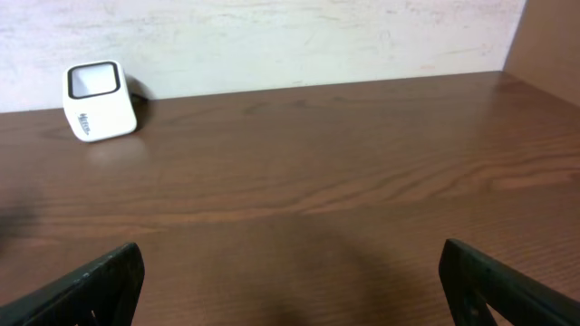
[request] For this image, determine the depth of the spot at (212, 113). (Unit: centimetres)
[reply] Approximately 50.4 centimetres.
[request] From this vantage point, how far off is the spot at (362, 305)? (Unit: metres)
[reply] Approximately 0.228 metres.
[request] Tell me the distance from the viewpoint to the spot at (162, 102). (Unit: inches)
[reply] Approximately 21.7 inches.
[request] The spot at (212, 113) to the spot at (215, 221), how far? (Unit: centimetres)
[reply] Approximately 25.1 centimetres.
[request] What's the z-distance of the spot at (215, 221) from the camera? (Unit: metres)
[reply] Approximately 0.307 metres.
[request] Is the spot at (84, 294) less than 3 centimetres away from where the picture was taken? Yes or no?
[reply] No.
